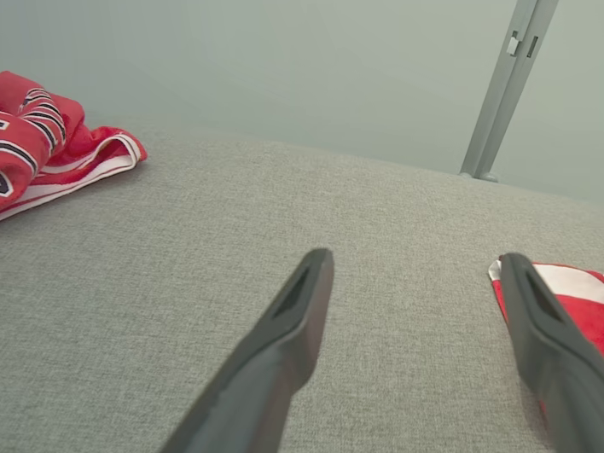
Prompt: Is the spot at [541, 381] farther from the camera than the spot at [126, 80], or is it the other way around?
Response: The spot at [126, 80]

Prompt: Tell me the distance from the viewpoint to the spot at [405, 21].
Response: 24.6 inches

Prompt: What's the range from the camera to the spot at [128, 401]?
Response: 8.0 inches

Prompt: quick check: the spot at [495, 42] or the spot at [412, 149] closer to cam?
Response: The spot at [495, 42]

